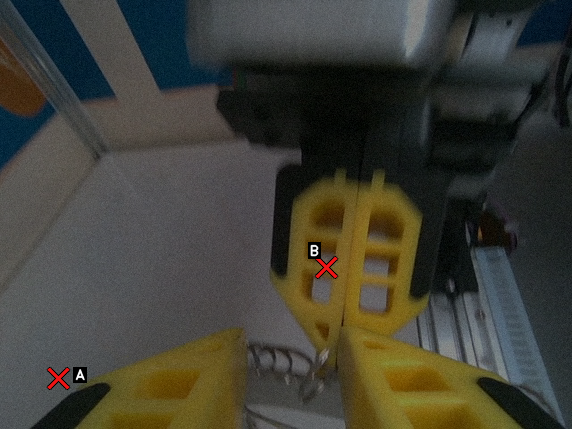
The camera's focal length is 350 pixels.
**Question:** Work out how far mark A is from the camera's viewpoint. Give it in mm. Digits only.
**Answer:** 496

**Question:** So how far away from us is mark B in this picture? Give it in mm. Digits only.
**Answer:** 112

